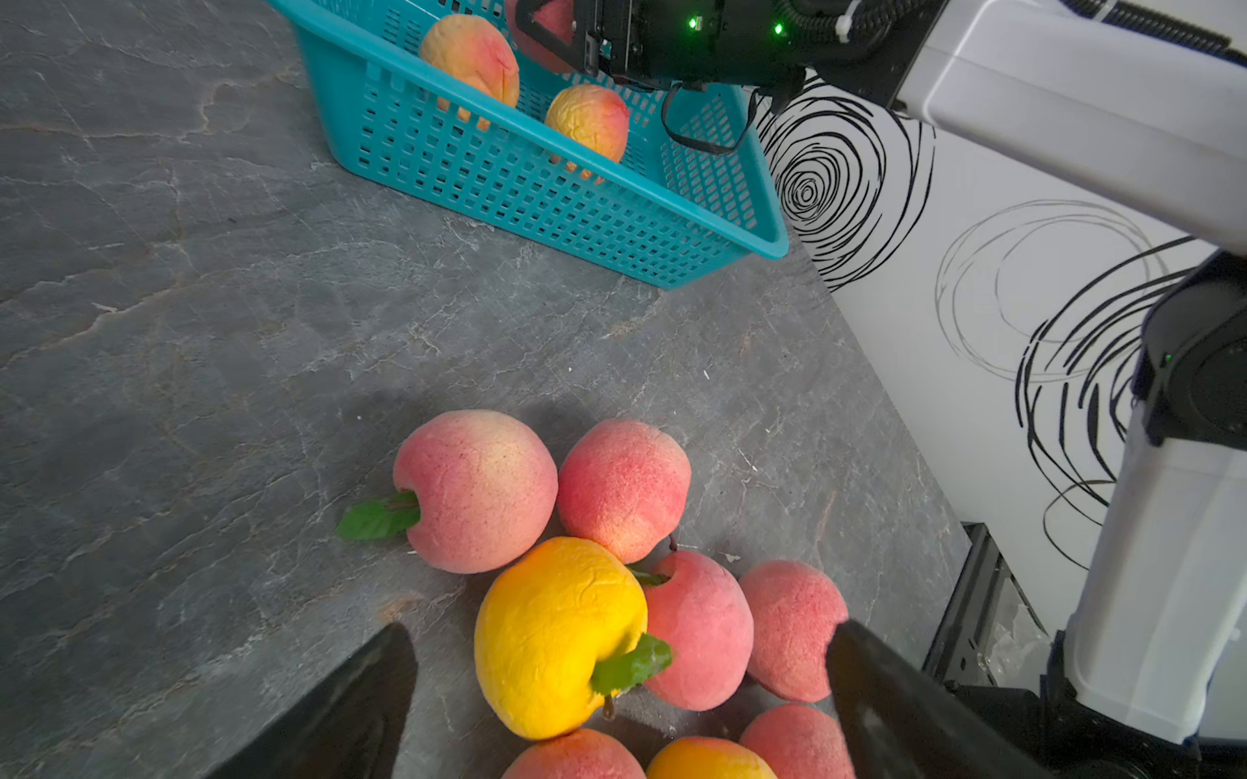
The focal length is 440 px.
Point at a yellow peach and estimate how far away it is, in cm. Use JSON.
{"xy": [560, 633], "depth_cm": 17.9}
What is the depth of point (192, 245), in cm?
21.9
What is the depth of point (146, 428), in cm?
18.4
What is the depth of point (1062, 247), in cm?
49.8
